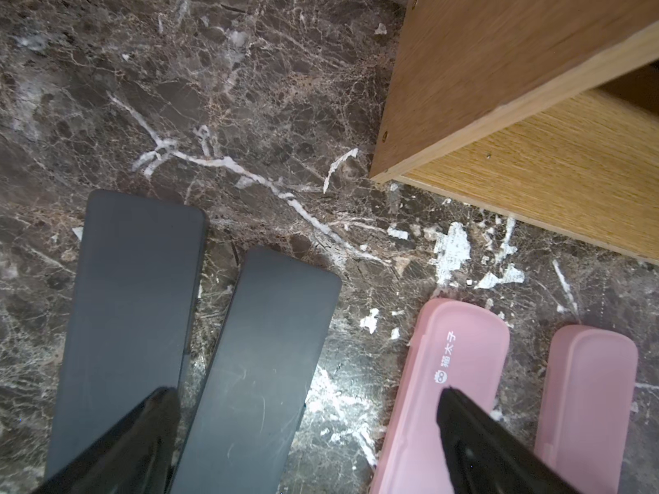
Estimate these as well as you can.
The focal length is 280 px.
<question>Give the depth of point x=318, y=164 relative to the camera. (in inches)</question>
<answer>8.3 in</answer>
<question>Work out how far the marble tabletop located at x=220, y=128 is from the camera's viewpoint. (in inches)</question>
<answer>7.6 in</answer>
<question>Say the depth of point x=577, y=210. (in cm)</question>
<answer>24.4 cm</answer>
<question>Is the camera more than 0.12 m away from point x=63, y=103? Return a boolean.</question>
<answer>true</answer>
